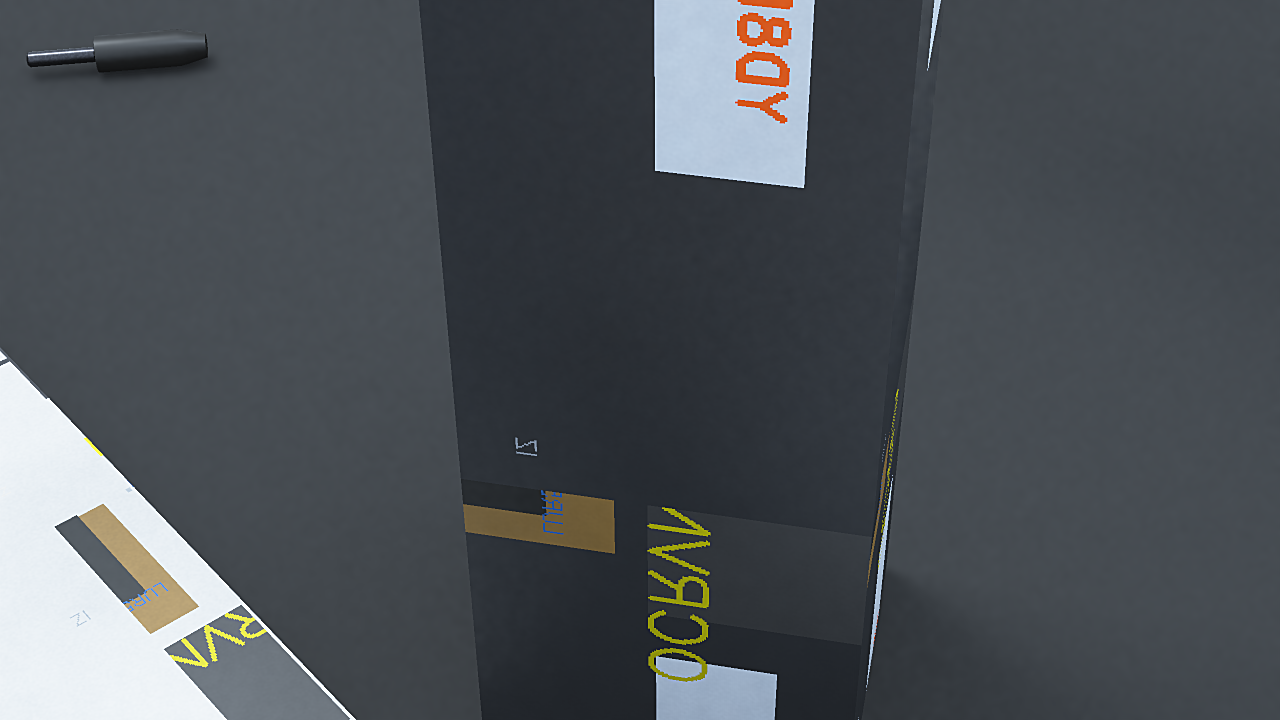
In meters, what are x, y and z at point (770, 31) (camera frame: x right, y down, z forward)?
(0.017, -0.042, 0.269)

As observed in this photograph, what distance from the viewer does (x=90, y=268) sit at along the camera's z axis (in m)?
0.494

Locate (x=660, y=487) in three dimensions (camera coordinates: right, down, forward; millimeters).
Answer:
(3, 20, 327)

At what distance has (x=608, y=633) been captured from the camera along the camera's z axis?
352mm

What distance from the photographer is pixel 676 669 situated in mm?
354

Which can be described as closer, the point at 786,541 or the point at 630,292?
the point at 630,292

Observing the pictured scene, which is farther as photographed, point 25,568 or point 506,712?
point 25,568

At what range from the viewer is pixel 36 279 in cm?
49.1

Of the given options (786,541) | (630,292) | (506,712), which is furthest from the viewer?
(506,712)

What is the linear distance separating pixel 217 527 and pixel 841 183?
19.5 cm

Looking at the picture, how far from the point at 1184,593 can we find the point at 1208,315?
88 mm

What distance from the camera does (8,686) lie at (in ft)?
1.259

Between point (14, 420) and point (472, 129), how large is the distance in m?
0.188

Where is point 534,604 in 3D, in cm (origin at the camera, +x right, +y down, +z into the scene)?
(-1.8, 4.1, 35.1)

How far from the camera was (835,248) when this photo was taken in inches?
11.40

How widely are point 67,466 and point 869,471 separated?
187mm

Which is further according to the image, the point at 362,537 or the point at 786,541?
the point at 362,537

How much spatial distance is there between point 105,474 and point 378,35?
185 mm

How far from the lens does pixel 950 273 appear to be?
0.491 meters

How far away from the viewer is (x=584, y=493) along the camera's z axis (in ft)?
1.087

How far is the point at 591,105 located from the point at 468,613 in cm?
15.7

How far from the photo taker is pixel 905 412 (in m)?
0.455

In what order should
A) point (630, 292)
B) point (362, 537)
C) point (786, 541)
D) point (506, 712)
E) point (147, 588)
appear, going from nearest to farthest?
point (630, 292) < point (786, 541) < point (506, 712) < point (147, 588) < point (362, 537)
